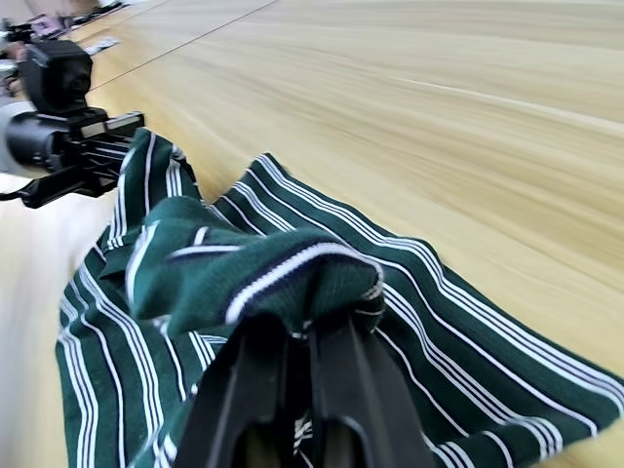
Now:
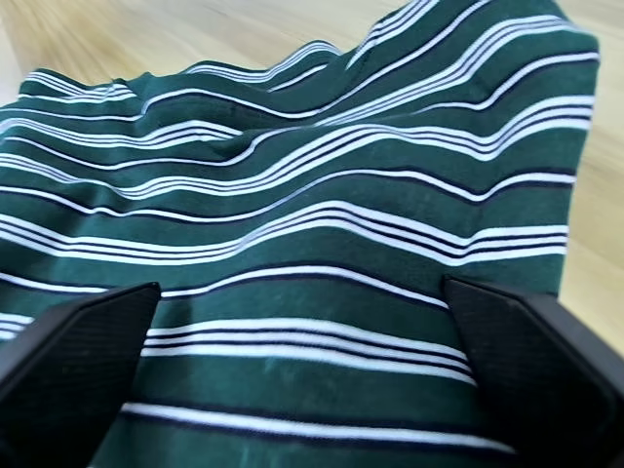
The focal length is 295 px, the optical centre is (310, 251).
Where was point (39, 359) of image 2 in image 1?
on the gripper
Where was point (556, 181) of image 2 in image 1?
out of view
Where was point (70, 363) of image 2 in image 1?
on the gripper
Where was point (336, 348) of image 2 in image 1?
out of view
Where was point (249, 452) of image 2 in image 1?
out of view
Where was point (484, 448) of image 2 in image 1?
out of view
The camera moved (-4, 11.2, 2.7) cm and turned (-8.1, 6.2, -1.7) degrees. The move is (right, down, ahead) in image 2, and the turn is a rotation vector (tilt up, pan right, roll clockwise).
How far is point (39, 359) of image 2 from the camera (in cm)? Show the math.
Match in image 1: it moves with the camera, so can't triangulate
Depth: about 5.3 cm
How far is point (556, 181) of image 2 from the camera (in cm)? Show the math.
Match in image 1: out of view, so can't triangulate
Depth: about 9.5 cm
